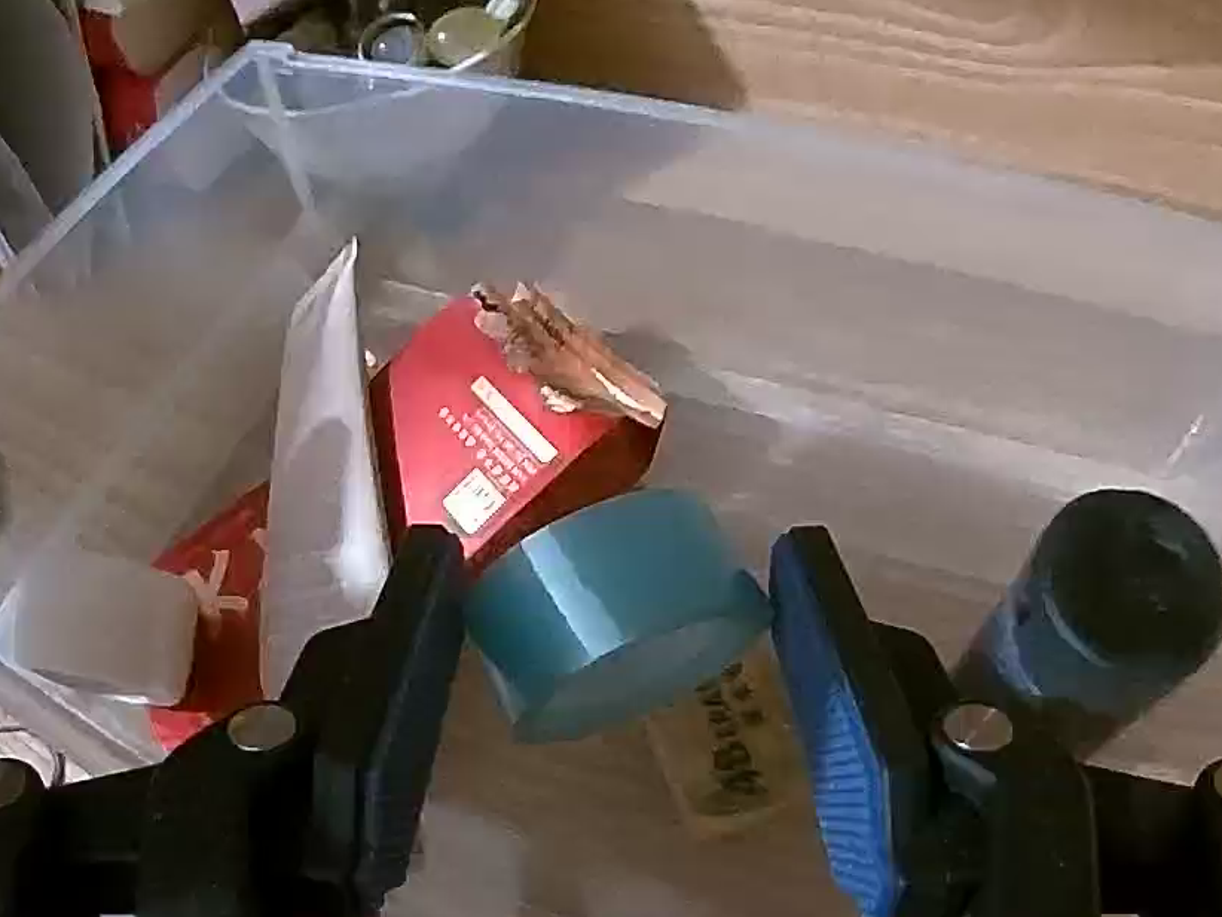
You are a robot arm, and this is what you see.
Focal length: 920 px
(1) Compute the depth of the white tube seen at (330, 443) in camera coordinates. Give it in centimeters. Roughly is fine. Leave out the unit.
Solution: 19
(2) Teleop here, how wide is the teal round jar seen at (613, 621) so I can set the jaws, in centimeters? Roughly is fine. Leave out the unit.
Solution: 3
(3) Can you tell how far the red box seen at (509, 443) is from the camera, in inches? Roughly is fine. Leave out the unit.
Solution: 7
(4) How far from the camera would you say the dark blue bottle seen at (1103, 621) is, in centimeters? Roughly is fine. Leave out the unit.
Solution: 9
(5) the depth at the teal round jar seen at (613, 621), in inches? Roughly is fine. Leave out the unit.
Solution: 4
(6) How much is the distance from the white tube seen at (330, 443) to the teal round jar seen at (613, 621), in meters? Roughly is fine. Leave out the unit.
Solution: 0.11
